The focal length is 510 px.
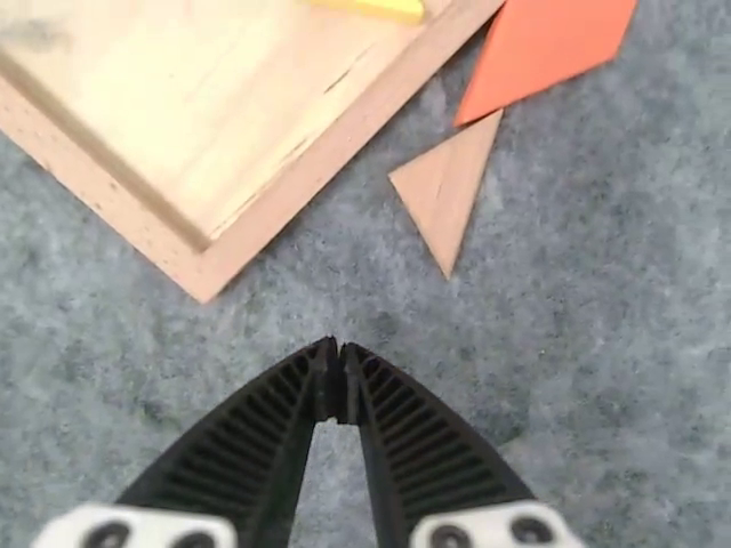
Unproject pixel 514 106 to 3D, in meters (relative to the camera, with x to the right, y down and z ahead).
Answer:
(0.040, -0.048, 0.148)

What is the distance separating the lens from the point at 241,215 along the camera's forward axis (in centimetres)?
13.7

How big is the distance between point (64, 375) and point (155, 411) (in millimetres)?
26

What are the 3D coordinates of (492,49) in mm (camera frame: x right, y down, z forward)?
(31, -60, 138)

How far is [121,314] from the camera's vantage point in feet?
0.460

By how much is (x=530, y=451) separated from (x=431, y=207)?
87 millimetres

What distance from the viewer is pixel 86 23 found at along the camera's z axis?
0.412 feet

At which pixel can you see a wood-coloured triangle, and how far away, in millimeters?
(451, 188), 141 millimeters

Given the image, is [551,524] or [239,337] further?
[239,337]

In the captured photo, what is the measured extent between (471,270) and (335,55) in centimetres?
7.1

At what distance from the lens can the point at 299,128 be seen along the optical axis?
0.450ft

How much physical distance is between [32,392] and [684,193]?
199 mm

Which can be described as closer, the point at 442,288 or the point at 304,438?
the point at 304,438

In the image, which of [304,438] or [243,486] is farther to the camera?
[304,438]

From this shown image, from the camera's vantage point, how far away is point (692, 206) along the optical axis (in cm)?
16.2

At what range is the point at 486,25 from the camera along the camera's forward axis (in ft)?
0.473

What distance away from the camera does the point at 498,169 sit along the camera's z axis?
150mm

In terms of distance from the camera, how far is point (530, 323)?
160mm
